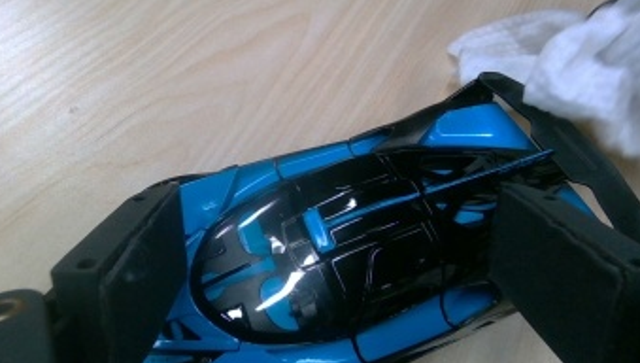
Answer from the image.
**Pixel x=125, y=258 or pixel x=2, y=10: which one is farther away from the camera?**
pixel x=2, y=10

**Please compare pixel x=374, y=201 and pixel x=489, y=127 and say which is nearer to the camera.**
pixel x=374, y=201

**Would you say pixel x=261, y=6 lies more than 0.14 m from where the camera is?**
yes

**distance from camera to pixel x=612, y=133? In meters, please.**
0.132 m

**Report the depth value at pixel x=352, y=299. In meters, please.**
0.095 m

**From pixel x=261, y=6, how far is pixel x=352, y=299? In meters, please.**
0.157 m

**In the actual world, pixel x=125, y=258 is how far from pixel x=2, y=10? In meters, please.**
0.183 m

